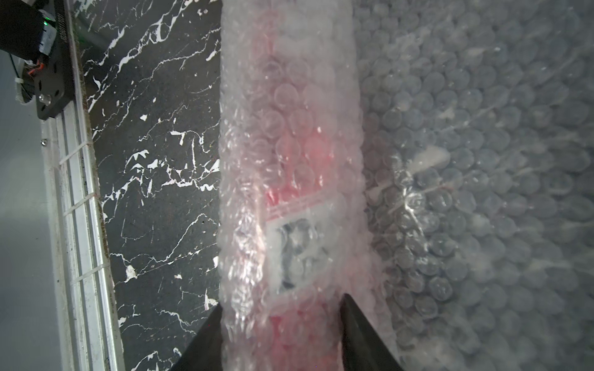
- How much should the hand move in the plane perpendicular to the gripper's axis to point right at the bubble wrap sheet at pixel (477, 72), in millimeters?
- 94 mm to the right, 90 mm up
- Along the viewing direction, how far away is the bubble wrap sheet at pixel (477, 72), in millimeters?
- around 105 mm
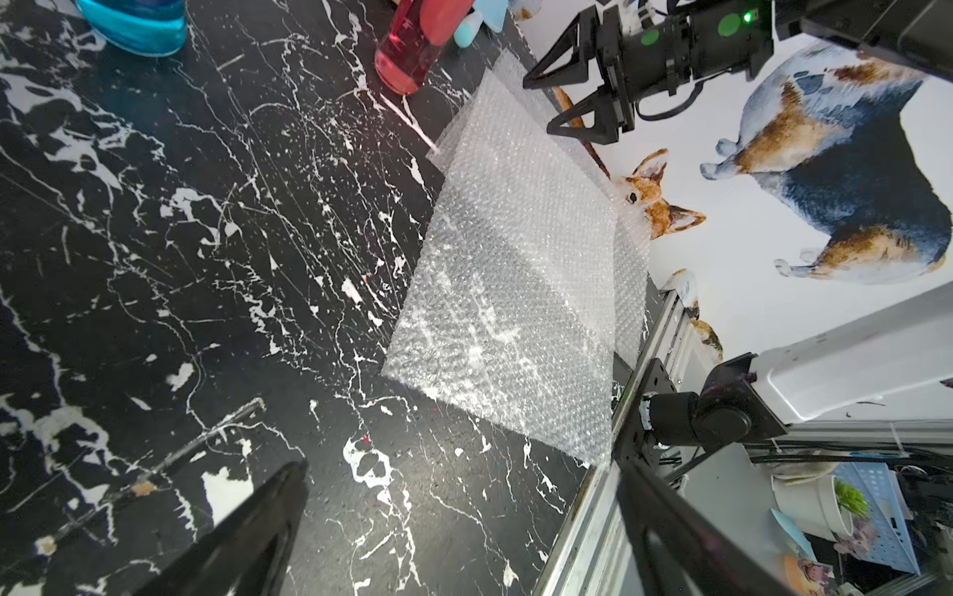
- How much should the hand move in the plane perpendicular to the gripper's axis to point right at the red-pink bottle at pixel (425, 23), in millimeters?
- 36 mm to the left, 153 mm up
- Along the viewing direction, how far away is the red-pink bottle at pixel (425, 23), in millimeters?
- around 297 mm
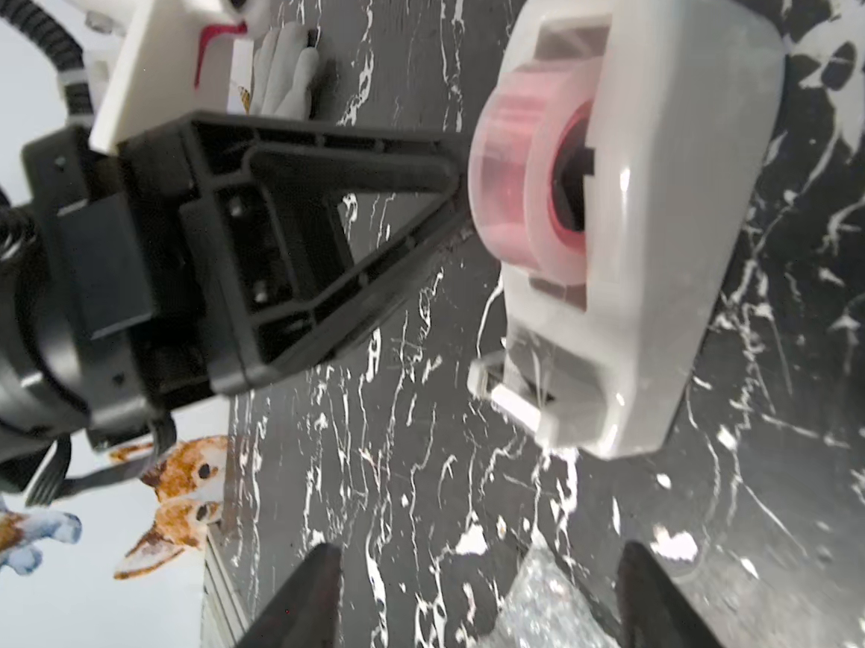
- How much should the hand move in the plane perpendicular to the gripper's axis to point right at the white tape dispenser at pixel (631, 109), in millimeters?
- 31 mm to the right, 71 mm up
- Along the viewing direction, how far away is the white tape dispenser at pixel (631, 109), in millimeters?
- around 108 mm
